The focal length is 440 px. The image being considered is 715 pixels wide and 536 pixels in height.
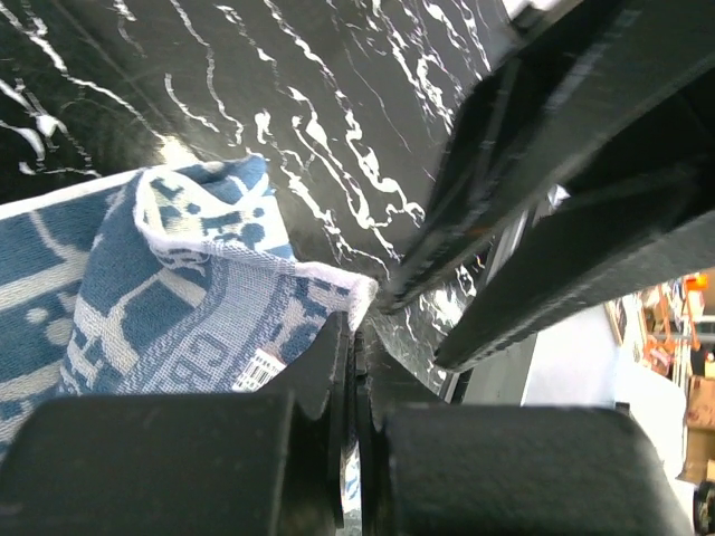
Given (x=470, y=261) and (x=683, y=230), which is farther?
(x=470, y=261)

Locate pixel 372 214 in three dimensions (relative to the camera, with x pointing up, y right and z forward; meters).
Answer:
(0.048, 0.011, 0.368)

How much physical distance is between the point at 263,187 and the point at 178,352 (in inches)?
4.74

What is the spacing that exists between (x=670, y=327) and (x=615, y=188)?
393.0 cm

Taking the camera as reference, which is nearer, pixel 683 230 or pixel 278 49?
pixel 683 230

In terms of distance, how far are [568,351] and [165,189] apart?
644mm

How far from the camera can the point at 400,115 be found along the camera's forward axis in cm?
40.3

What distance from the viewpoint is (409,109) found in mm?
414

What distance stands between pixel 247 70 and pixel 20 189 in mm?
154

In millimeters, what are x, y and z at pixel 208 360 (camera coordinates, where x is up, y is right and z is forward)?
(-36, -61, 176)

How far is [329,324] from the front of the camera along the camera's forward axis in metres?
0.130

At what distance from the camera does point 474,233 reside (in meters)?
0.108

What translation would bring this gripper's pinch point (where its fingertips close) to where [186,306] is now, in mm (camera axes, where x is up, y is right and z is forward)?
(4, -73, 39)

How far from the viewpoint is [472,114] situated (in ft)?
0.471

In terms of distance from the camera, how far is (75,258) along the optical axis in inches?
8.10

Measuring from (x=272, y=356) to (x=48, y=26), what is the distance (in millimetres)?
194

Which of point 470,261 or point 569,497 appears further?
point 470,261

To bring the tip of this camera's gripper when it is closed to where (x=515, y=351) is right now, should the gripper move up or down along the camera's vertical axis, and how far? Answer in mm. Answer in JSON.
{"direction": "down", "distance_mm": 79}

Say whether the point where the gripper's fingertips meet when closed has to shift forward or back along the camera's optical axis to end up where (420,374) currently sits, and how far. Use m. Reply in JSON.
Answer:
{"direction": "back", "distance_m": 0.056}

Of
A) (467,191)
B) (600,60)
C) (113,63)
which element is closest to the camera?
(600,60)

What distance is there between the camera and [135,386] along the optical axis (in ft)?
0.571

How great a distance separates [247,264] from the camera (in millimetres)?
171

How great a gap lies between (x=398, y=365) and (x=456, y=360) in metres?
0.038

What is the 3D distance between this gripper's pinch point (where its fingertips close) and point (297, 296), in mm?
26

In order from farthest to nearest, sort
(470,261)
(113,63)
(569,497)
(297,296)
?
(470,261) > (113,63) > (297,296) > (569,497)

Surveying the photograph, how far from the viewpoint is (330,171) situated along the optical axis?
1.098ft

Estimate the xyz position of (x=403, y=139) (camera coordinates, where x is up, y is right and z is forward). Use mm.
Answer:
(124, 42, 405)
